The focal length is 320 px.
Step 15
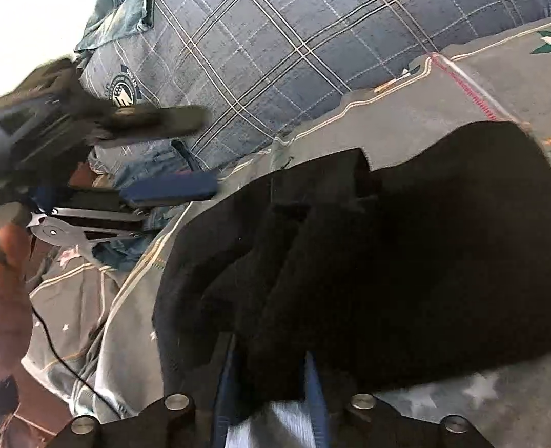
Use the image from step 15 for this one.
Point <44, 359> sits 437 millimetres from the camera.
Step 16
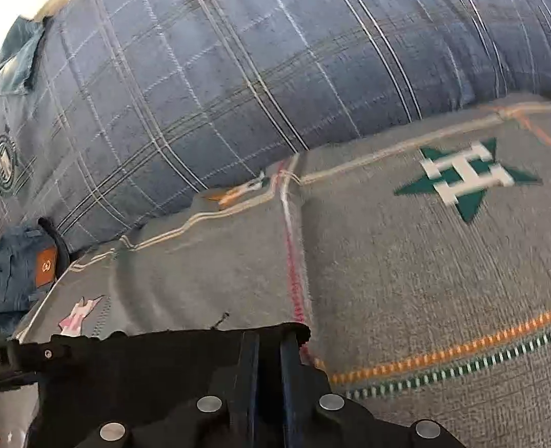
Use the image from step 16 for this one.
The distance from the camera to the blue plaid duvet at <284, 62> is 351 millimetres.
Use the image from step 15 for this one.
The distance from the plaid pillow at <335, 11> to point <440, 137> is 311 millimetres.
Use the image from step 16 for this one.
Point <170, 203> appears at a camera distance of 465 millimetres.
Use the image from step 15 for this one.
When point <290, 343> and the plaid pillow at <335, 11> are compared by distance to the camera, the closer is point <290, 343>.
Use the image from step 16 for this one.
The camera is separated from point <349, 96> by 356 millimetres.
